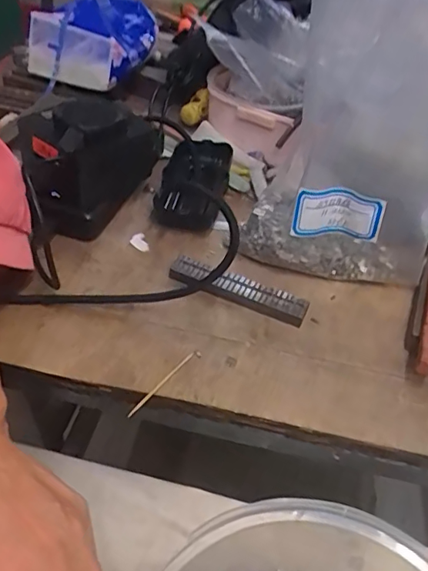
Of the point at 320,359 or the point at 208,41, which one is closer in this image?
the point at 320,359

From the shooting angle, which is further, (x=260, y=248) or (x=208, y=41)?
(x=208, y=41)

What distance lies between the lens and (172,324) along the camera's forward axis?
1.119 feet

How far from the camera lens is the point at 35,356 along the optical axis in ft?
1.026

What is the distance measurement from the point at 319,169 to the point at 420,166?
0.072 m

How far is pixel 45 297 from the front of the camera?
0.341m

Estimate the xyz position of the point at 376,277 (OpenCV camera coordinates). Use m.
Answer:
(0.120, -0.006, 0.387)

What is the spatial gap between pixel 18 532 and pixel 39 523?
0.033ft

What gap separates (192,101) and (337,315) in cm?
28.7

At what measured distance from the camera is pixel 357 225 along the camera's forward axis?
353 mm

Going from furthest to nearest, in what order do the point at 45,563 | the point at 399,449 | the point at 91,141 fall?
1. the point at 91,141
2. the point at 399,449
3. the point at 45,563

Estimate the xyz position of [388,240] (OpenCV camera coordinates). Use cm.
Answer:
(13.4, -3.5, 40.3)

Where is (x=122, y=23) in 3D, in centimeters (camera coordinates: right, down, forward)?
(-9.6, -27.4, 54.0)

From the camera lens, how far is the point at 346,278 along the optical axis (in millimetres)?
386

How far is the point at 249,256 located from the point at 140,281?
0.084 m

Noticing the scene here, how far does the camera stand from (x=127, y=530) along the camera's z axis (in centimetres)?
27.0

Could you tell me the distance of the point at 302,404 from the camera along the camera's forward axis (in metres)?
0.306

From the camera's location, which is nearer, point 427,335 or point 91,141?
point 427,335

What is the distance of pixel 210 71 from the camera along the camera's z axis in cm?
47.5

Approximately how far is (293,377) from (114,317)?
121 mm

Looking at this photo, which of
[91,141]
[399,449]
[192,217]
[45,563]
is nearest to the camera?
[45,563]

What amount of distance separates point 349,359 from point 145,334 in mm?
129

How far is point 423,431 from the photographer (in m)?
0.302
